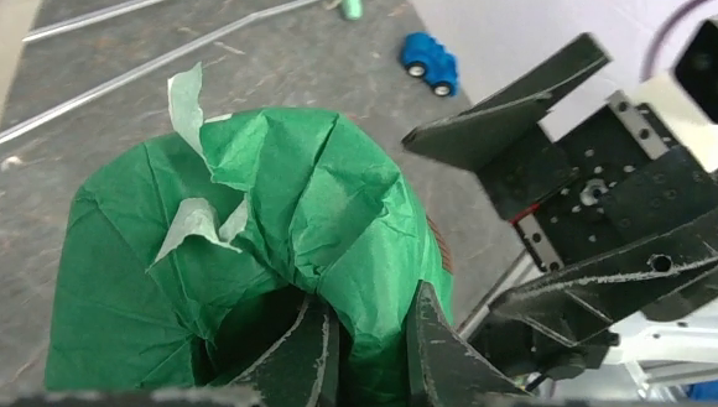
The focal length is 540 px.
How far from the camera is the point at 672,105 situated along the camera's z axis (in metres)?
0.28

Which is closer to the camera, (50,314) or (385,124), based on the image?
(50,314)

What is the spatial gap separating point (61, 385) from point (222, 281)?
0.04 metres

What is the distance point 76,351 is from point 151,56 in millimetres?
414

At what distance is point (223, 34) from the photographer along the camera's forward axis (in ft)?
1.78

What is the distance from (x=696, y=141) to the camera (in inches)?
10.54

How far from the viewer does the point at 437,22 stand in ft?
2.73

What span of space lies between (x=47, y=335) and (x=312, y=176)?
315mm

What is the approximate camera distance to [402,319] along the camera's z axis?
0.11 metres

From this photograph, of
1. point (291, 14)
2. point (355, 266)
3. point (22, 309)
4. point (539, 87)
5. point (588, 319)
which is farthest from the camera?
point (291, 14)

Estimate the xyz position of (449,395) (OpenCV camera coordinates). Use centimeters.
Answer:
(1.2, 2.6, 7.1)

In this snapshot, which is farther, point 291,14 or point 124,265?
point 291,14

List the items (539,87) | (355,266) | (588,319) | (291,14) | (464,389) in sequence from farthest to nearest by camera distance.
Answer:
(291,14), (539,87), (588,319), (355,266), (464,389)

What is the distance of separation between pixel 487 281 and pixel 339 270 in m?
0.58

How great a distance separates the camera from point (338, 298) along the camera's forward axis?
0.354 feet

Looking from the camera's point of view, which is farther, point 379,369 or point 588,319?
point 588,319

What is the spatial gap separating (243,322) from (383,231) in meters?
0.04

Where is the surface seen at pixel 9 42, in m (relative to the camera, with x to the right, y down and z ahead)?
(-0.157, -0.072, 0.250)

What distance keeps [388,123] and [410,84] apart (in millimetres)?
92

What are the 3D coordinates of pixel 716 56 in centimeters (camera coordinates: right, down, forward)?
(17.3, -7.2, 25.3)

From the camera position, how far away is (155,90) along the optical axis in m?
0.47

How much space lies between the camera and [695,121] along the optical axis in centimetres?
27.1

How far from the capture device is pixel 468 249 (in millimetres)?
664
